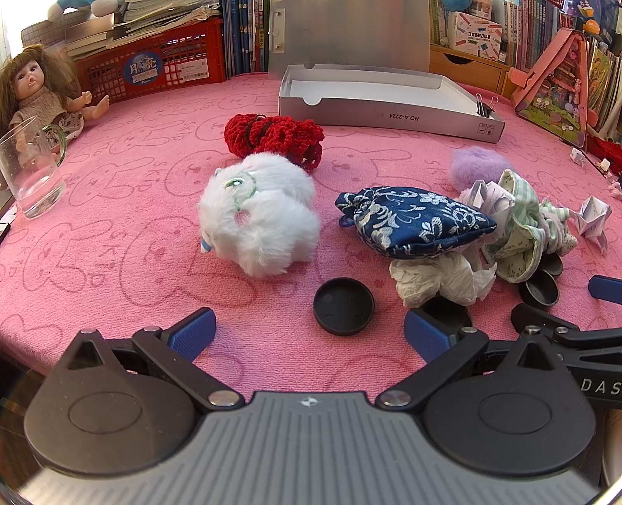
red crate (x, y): <156, 66>
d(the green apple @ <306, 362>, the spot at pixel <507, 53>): can't see any green apple
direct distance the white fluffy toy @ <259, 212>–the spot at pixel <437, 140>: 26.0 centimetres
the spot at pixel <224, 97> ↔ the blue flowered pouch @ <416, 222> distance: 41.5 centimetres
